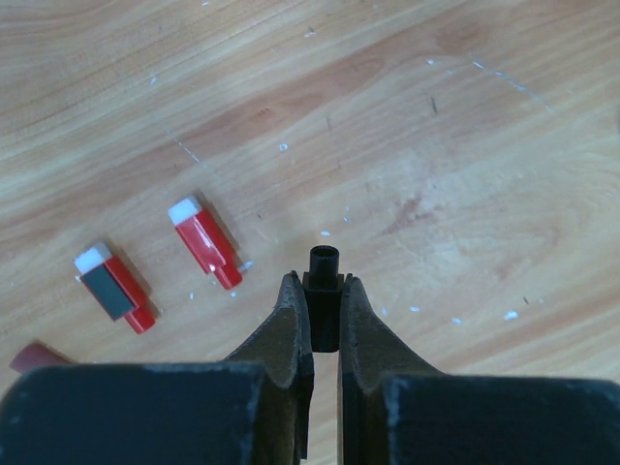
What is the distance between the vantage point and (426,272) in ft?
0.611

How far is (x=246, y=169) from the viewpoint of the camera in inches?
6.90

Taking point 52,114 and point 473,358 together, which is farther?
point 473,358

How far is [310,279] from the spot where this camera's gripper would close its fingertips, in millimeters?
16

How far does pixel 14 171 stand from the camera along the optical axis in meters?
0.174

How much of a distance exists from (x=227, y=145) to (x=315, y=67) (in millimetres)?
47

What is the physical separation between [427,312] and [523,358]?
55mm

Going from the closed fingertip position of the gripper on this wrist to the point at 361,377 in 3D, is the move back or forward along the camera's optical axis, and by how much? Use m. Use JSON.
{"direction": "back", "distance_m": 0.082}

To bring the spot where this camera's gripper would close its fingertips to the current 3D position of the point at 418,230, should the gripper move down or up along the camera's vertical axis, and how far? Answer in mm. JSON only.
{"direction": "up", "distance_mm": 20}

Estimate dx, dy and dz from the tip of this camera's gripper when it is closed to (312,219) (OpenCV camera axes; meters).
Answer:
(-0.005, -0.024, 0.031)

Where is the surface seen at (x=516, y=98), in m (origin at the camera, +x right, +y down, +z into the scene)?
(0.087, -0.056, 0.171)

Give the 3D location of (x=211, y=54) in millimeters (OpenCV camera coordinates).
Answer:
(-38, -69, 166)

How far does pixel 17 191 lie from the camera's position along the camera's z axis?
17.5 centimetres

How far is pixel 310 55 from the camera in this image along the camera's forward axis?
0.546 ft

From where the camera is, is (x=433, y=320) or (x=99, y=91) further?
(x=433, y=320)

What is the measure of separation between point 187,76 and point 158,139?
2.8 cm

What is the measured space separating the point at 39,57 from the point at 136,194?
0.202 ft

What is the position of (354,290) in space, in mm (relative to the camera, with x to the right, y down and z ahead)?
(14, 18, 127)

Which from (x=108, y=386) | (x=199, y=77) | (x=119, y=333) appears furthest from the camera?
(x=119, y=333)

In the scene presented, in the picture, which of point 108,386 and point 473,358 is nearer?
point 108,386

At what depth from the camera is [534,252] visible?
7.29 inches

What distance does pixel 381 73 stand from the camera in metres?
0.168

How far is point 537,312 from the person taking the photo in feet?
0.628

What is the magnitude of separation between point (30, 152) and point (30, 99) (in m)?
0.021

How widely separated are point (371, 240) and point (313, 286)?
5.9 cm

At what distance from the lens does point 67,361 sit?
7.51 inches

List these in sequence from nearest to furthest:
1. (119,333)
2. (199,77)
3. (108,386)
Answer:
(108,386)
(199,77)
(119,333)
